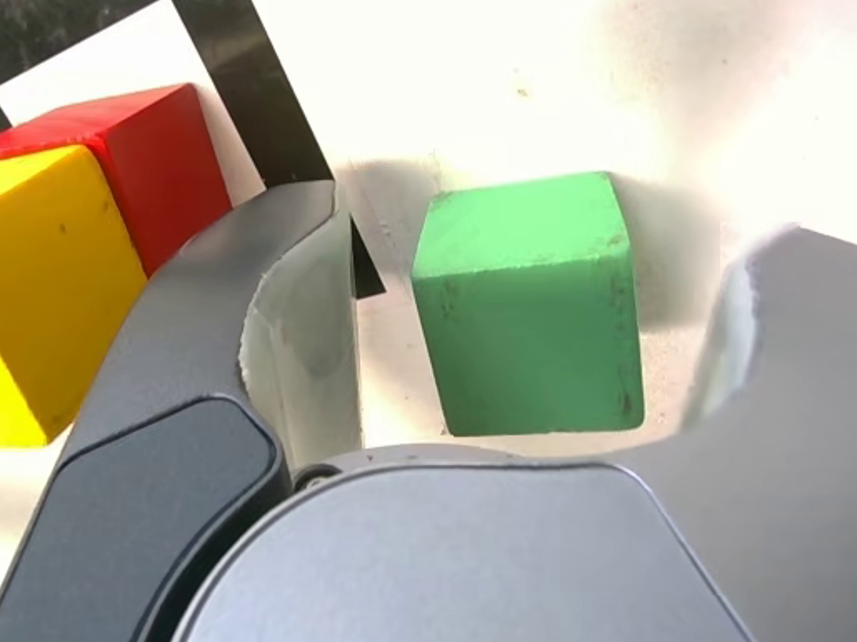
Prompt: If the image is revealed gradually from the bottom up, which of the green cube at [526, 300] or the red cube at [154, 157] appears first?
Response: the green cube

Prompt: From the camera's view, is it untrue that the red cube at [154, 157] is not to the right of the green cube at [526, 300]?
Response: no

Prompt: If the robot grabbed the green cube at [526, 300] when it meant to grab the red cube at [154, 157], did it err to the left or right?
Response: right

